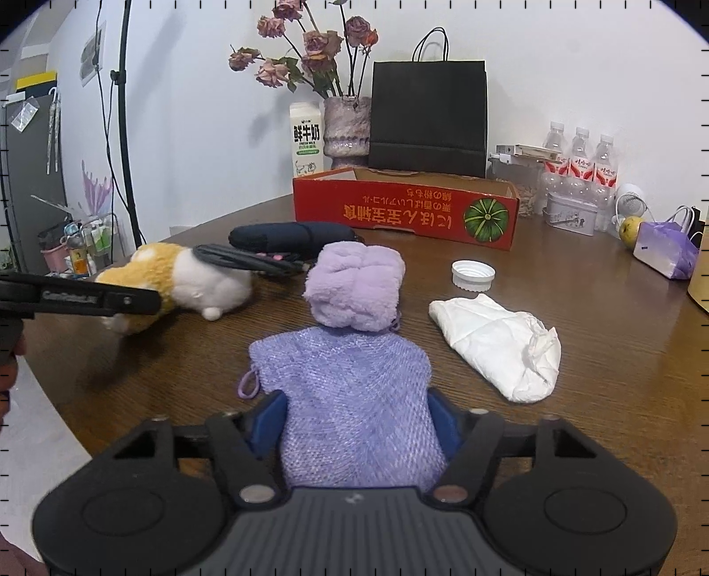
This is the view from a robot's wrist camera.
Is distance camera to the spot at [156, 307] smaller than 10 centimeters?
no
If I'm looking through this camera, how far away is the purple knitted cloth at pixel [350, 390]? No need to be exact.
approx. 15 centimeters
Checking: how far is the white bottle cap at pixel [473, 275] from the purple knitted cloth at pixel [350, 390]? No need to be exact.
approx. 18 centimeters
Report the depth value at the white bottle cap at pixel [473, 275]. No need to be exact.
approx. 28 centimeters
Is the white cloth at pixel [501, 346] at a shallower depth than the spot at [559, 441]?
no
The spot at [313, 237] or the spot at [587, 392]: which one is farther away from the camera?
the spot at [313, 237]
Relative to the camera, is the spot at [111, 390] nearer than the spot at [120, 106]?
yes
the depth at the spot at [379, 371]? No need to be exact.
approx. 16 centimeters
